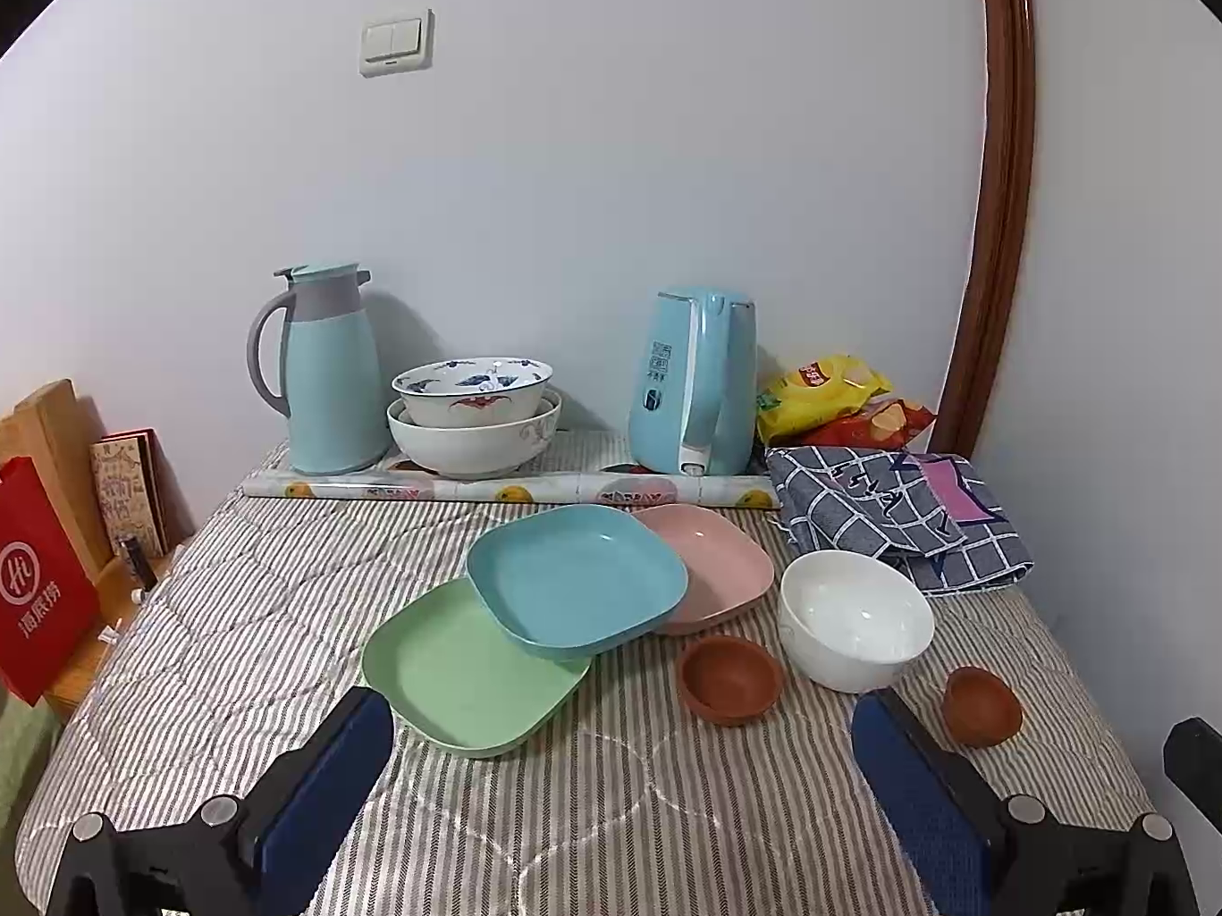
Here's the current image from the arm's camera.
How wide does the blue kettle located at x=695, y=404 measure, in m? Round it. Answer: 0.13 m.
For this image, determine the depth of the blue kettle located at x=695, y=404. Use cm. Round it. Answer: 50 cm.
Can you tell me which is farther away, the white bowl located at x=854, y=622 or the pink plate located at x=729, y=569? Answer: The pink plate.
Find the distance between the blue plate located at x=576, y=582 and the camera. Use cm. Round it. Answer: 41 cm.
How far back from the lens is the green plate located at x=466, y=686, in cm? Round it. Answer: 35 cm.
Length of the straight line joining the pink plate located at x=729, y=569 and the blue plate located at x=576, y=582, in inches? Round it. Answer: 6 in.
